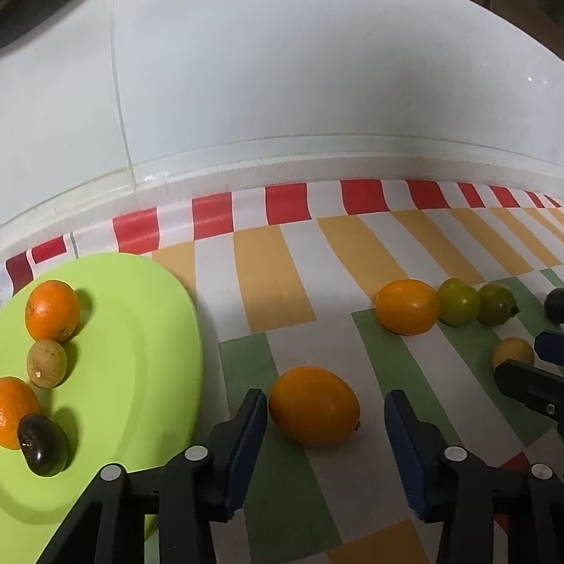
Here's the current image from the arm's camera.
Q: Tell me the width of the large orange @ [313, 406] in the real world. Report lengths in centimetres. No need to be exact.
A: Around 4 centimetres.
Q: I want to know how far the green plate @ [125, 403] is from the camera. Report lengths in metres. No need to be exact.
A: Around 0.12 metres.
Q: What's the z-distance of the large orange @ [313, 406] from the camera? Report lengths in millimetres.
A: Around 112 millimetres.
